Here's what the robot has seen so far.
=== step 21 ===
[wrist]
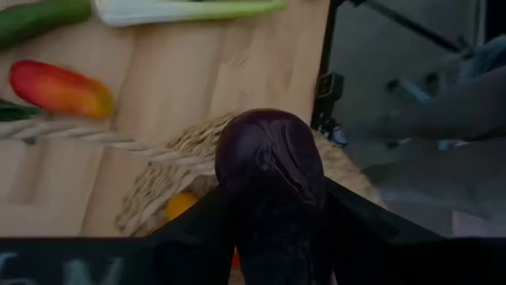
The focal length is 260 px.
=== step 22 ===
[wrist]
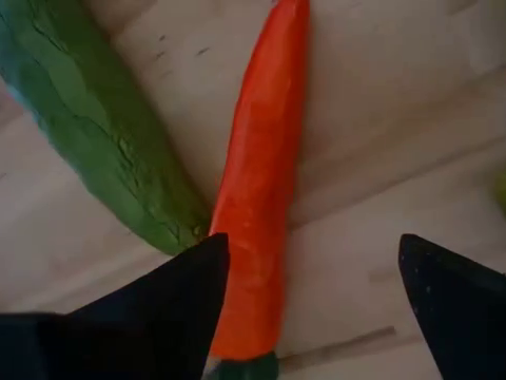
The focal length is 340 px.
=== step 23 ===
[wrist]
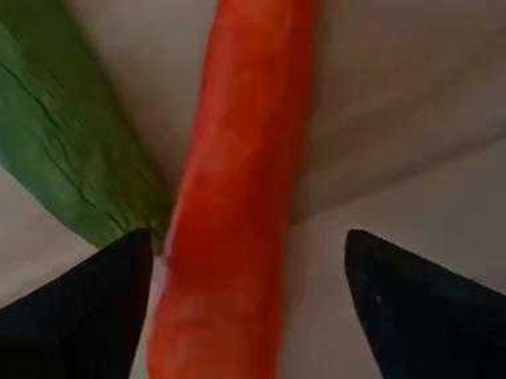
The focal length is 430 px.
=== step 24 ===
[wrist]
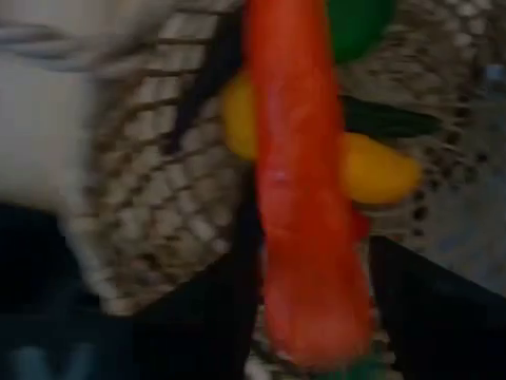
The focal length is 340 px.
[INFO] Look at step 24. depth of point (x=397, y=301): 3.2 inches.
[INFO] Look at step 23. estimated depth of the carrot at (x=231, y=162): 4.1 inches.
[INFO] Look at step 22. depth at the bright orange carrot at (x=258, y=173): 5.1 inches.
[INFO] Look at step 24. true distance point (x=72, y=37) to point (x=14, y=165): 4.7 inches.
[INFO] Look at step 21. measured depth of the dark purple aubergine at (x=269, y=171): 3.4 inches.
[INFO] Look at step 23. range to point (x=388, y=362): 3.6 inches.
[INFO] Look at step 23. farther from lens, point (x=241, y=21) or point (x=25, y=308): Point (x=241, y=21).
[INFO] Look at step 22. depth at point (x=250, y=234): 5.3 inches.
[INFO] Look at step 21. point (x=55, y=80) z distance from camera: 12.6 inches.
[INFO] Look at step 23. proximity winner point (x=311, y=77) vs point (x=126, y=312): Point (x=126, y=312).
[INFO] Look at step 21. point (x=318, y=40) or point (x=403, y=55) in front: Point (x=318, y=40).
